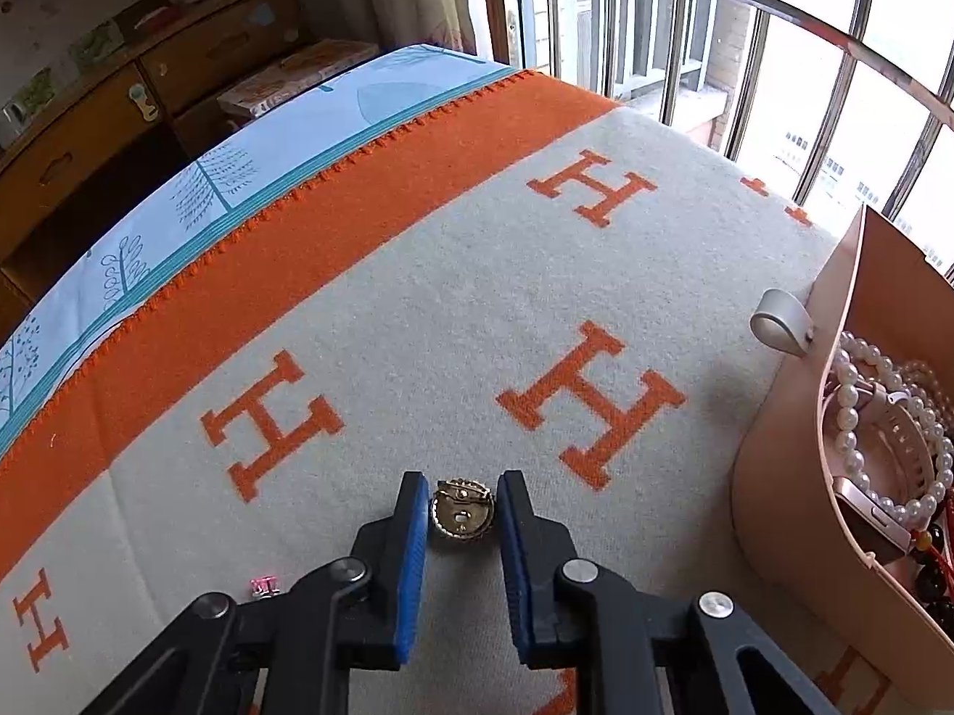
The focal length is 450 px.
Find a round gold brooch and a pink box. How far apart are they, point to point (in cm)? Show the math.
Round gold brooch: at (462, 512), depth: about 12.7 cm
Pink box: at (775, 463), depth: about 9.4 cm
Difference across the image: about 8.4 cm
Depth difference = 12.7 - 9.4 = 3.3 cm
Total distance = sqrt(difference across the image^2 + depth difference^2) = sqrt(8.4^2 + 3.3^2) = 9.0 cm
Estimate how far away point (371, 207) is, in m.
0.20
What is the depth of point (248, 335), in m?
0.17
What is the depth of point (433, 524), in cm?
12.8
